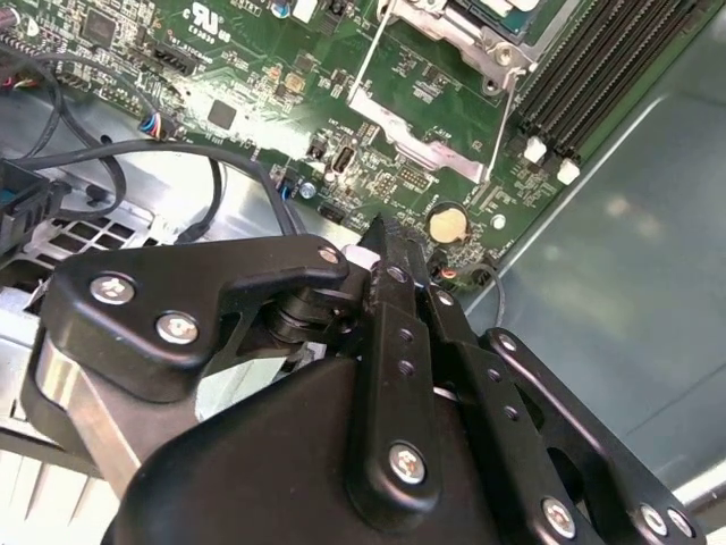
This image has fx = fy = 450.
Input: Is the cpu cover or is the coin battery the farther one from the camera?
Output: The coin battery.
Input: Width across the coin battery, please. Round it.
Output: 0.02 m.
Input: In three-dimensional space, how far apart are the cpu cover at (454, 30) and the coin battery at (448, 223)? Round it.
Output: 0.09 m.
